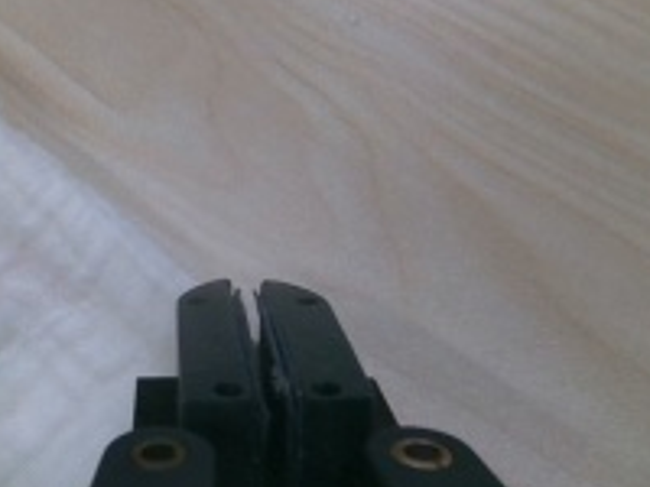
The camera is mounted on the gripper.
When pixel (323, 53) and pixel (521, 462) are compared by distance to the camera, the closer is pixel (521, 462).
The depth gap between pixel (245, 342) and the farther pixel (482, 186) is 49 millimetres.
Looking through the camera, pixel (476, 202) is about 132 millimetres away.
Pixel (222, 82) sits 148 millimetres from the camera.
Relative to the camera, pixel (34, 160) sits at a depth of 137 millimetres.
